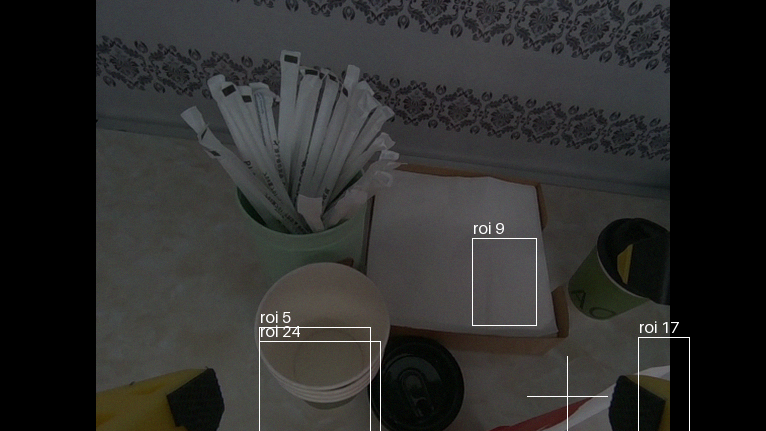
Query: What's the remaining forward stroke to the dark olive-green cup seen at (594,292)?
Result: 28.7 cm.
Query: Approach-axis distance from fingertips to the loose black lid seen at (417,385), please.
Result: 21.8 cm.
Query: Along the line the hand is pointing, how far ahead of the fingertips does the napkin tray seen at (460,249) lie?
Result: 33.1 cm.
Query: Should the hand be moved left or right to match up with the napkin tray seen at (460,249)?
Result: Right.
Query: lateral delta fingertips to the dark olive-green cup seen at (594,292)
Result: Right 18.8 cm.
